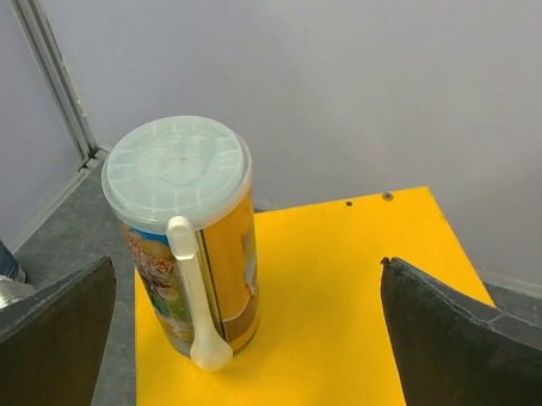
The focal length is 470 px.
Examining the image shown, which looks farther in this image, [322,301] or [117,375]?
[117,375]

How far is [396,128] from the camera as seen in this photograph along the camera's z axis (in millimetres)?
611

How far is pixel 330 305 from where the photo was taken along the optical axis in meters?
0.31

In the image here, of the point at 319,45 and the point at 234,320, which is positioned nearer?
the point at 234,320

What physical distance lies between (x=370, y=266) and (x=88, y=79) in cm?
68.3

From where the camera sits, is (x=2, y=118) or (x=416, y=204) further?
(x=2, y=118)

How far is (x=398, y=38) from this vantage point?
0.53m

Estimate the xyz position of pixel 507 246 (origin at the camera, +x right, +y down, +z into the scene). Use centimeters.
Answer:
(33.8, 6.3, 67.4)

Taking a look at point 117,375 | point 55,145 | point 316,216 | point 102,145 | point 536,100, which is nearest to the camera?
point 316,216

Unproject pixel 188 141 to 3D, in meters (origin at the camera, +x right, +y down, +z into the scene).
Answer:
(-0.038, -0.028, 0.211)

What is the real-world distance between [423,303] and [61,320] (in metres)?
0.09

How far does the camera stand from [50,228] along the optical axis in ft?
2.67

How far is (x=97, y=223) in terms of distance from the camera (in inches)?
32.24

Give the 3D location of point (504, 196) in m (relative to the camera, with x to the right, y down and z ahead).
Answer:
(0.303, -0.008, 0.616)

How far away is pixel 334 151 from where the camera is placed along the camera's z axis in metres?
0.68

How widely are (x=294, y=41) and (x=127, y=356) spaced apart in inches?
19.11

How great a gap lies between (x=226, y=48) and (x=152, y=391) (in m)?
0.49

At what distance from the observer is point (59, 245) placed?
0.79 meters

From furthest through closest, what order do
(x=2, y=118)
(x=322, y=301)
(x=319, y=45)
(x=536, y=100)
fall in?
(x=2, y=118) > (x=319, y=45) > (x=536, y=100) > (x=322, y=301)

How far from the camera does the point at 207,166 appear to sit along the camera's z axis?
201mm

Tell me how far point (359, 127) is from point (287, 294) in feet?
1.21

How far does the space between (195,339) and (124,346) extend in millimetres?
464

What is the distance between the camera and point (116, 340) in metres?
0.67
